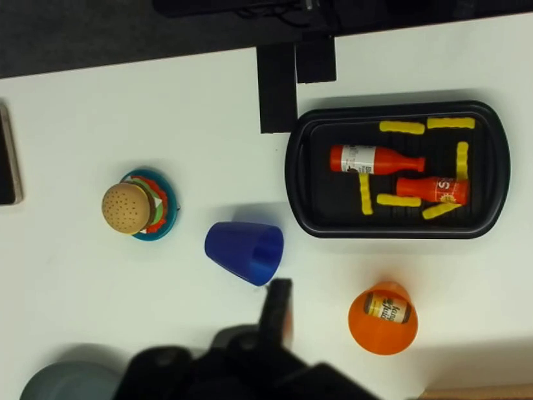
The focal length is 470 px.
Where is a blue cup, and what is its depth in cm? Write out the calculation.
Position in the image: (243, 252)
Edges: (204, 245), (281, 258)
Apparent size = √((281 - 204)² + (258 - 245)²) = 78 px
Actual size ≈ 10.1 cm
Depth = focal length · actual size / apparent size = 470 · 10.1 / 78 = 60.9 cm
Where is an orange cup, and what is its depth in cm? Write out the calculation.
Position in the image: (381, 336)
Edges: (365, 290), (402, 351)
Apparent size = √((402 - 365)² + (351 - 290)²) = 71 px
Actual size ≈ 8.1 cm
Depth = focal length · actual size / apparent size = 470 · 8.1 / 71 = 53.6 cm
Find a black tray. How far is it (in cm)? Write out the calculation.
Position in the image: (330, 200)
Edges: (284, 169), (510, 169)
Apparent size = 510 - 284 = 226 px
Actual size ≈ 26.0 cm
Depth = focal length · actual size / apparent size = 470 · 26.0 / 226 = 54.1 cm
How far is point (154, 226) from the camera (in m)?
0.649
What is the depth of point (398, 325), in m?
0.544
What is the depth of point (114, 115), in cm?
65.2
